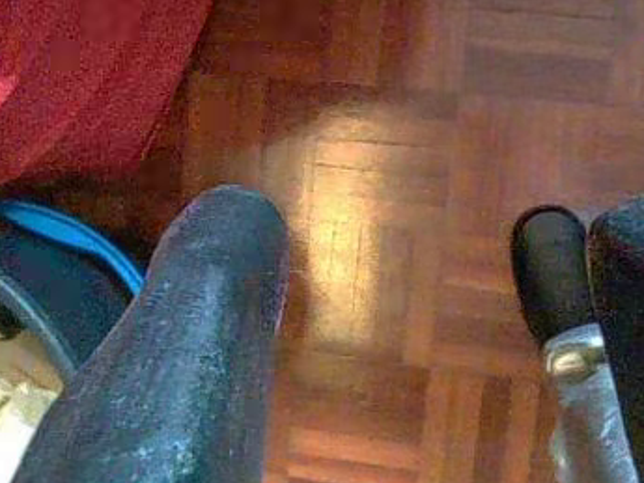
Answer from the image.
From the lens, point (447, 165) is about 66.2 cm away.
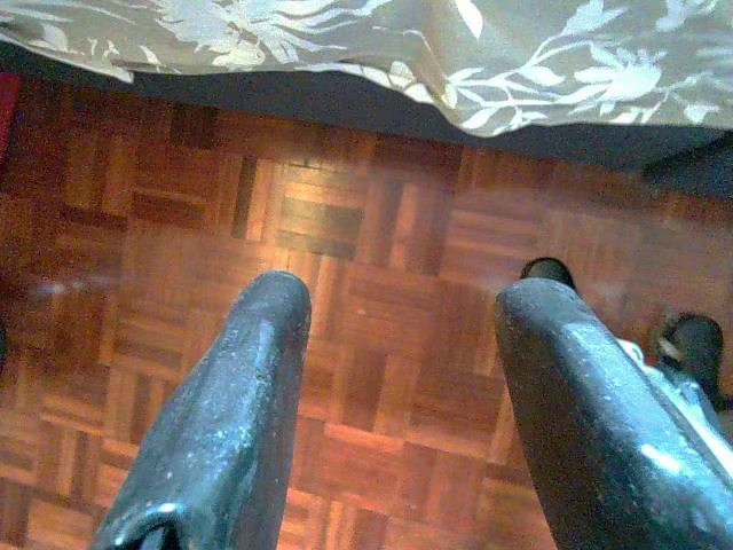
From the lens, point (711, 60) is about 29.3 cm away.
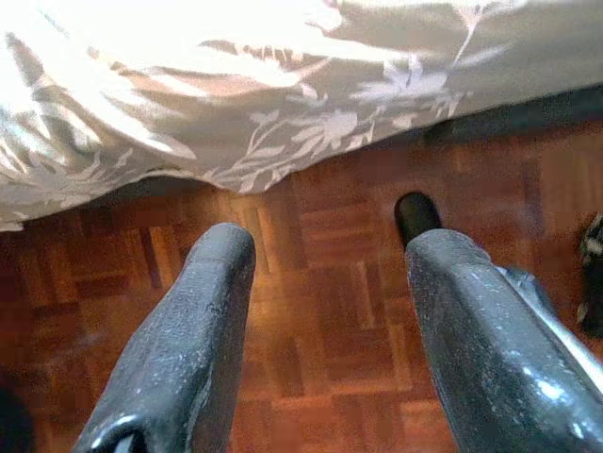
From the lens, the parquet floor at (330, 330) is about 74.0 cm away.
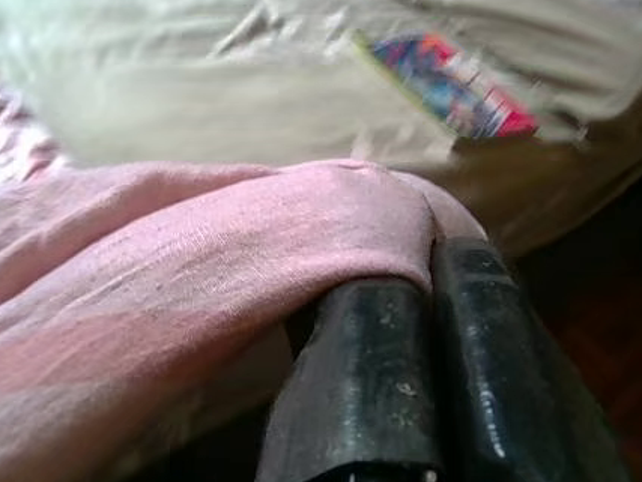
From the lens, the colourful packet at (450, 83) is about 74.6 cm away.
